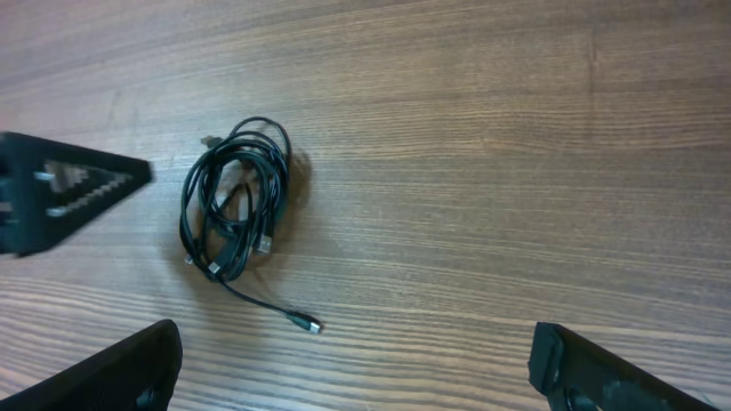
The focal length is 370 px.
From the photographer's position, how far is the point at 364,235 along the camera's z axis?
0.965ft

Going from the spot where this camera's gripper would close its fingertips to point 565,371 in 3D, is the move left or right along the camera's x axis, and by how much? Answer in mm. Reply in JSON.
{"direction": "right", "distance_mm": 46}

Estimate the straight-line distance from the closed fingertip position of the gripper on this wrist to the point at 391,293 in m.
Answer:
0.19

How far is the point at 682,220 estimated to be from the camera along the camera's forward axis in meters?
0.23

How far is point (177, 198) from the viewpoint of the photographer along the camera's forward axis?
35.9 cm

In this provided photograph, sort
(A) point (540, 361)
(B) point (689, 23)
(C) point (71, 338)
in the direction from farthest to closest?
1. (C) point (71, 338)
2. (B) point (689, 23)
3. (A) point (540, 361)

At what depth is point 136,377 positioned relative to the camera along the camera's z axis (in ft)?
0.25

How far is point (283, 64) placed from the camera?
1.186 ft

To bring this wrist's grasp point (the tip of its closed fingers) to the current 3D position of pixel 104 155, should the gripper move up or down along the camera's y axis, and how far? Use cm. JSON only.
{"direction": "up", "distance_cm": 6.5}

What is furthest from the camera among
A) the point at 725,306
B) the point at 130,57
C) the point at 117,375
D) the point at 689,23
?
the point at 130,57

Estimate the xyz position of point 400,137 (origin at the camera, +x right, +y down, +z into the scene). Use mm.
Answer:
(32, -55, 306)

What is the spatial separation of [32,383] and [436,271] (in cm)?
40.5

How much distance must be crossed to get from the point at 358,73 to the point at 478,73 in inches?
4.10

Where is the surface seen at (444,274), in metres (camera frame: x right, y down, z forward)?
(0.060, 0.051, 0.269)

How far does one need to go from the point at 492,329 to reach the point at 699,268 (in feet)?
0.42

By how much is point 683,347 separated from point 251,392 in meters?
0.29

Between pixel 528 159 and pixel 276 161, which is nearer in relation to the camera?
pixel 528 159

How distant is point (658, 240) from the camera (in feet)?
0.77

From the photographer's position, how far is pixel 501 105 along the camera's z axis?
0.29 meters

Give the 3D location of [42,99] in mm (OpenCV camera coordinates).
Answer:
(-403, -132, 463)

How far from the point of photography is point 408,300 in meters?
0.27

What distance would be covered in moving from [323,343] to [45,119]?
17.78 inches

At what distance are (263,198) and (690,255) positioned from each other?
11.83 inches

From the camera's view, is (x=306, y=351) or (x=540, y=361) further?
(x=306, y=351)

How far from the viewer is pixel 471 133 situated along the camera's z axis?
29.0 centimetres

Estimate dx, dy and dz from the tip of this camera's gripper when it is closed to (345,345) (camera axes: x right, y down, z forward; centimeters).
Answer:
(-1.2, 7.1, 18.3)

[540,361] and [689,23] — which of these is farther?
[689,23]
